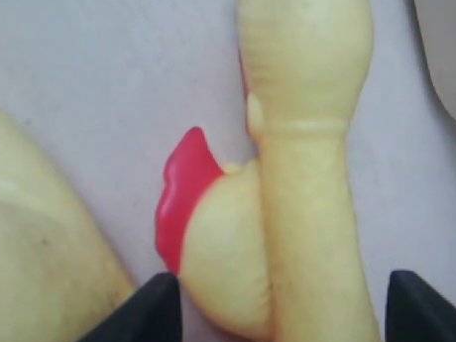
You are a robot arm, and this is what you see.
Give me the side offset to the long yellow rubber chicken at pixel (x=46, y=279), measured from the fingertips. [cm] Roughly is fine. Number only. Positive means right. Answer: -5
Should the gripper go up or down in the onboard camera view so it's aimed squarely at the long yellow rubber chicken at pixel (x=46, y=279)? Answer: up
